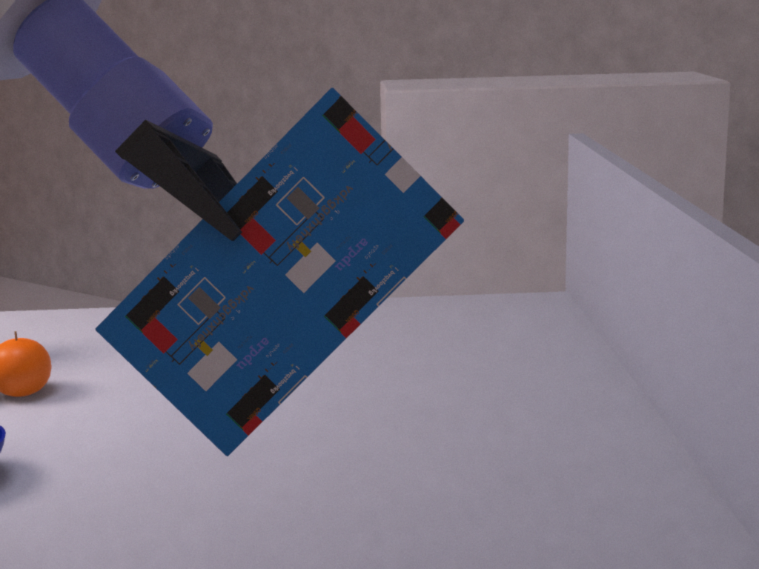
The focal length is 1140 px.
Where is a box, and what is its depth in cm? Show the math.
Location: (280, 273)
Endpoints: (160, 392), (398, 154)
Apparent size = √((398 − 160)² + (392 − 154)²) = 337 px
Actual size ≈ 17.0 cm
Distance from the camera = focal length × actual size ÷ apparent size = 1140 × 17.0 ÷ 337 = 57.5 cm
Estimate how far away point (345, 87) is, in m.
3.433
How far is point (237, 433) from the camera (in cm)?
58.2
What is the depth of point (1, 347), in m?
1.246
